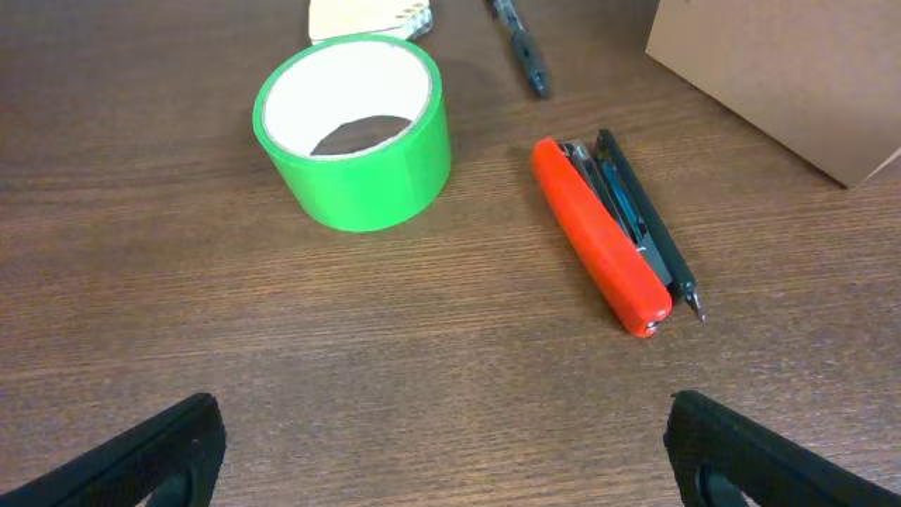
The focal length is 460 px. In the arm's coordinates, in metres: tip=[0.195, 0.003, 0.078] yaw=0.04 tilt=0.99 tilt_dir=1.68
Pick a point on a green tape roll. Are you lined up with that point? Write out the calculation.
Green tape roll: at (361, 76)
Spot straight below the gripper: (473, 463)
Error right in the picture ≈ -0.056 m
Error up in the picture ≈ 0.188 m
Picture right, in the arm's axes = (cos(yaw), sin(yaw)) = (cos(0.04), sin(0.04)) = (0.999, 0.040)
Picture up, in the arm's axes = (-sin(yaw), cos(yaw)) = (-0.040, 0.999)
Move = error right * picture right + error up * picture up = -0.056 * (0.999, 0.040) + 0.188 * (-0.040, 0.999) = (-0.063, 0.186) m
Goal = tip + move = (0.195, 0.003) + (-0.063, 0.186) = (0.132, 0.189) m
Length of the move = sqrt((-0.063)^2 + 0.186^2) = 0.196 m
Lined up (within 0.02 m)? 0.196 >= 0.02, so no
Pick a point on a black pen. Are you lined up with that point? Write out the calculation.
Black pen: at (524, 44)
Spot straight below the gripper: (473, 463)
Error right in the picture ≈ 0.036 m
Error up in the picture ≈ 0.237 m
Picture right, in the arm's axes = (cos(yaw), sin(yaw)) = (cos(0.04), sin(0.04)) = (0.999, 0.040)
Picture up, in the arm's axes = (-sin(yaw), cos(yaw)) = (-0.040, 0.999)
Move = error right * picture right + error up * picture up = 0.036 * (0.999, 0.040) + 0.237 * (-0.040, 0.999) = (0.026, 0.238) m
Goal = tip + move = (0.195, 0.003) + (0.026, 0.238) = (0.221, 0.241) m
Length of the move = sqrt(0.026^2 + 0.238^2) = 0.239 m
Lined up (within 0.02 m)? 0.239 >= 0.02, so no
